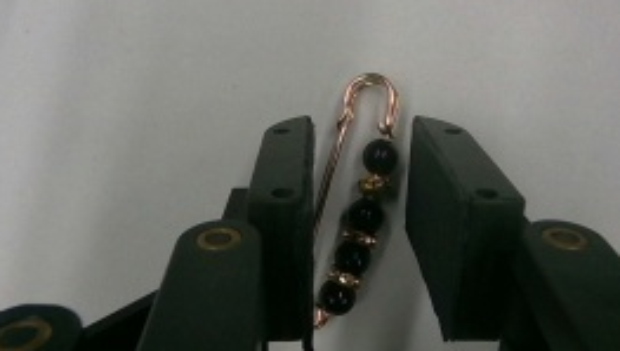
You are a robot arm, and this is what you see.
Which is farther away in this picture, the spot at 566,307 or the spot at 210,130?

The spot at 210,130.

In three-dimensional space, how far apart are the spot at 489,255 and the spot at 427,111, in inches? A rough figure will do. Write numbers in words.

Two inches.

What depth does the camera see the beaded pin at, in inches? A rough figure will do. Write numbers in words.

Four inches.

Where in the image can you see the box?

Not visible.

